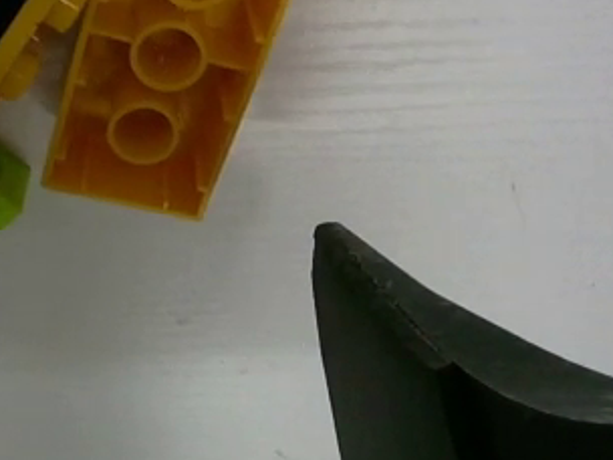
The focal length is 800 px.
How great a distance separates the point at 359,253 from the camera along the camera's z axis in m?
0.128

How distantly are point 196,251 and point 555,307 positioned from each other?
0.317 feet

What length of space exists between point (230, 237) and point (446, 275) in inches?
2.22

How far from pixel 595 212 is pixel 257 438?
0.365ft

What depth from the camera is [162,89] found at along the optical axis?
0.134 metres

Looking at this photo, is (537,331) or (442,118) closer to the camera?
(442,118)

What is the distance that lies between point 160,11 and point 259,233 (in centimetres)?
7.3

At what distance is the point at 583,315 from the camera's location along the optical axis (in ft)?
0.742

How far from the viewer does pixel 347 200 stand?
0.187m

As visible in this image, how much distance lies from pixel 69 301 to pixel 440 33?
10.7 centimetres

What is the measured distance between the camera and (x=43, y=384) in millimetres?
210

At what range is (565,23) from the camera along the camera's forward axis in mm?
167

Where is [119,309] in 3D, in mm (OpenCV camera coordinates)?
(-46, 20, 197)

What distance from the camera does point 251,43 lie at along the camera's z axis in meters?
0.133

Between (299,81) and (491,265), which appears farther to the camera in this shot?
(491,265)

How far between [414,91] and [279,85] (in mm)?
29

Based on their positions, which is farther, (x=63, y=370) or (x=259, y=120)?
(x=63, y=370)

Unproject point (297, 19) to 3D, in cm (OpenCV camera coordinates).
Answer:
(-0.2, -4.1, 15.5)

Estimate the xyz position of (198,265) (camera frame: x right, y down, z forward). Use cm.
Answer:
(-2.6, 0.8, 19.2)

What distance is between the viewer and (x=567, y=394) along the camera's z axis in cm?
7.7

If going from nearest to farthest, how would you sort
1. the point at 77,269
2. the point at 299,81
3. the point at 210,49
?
the point at 210,49 → the point at 299,81 → the point at 77,269

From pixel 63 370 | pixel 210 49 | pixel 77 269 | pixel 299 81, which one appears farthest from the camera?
pixel 63 370

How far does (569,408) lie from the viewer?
7.0cm
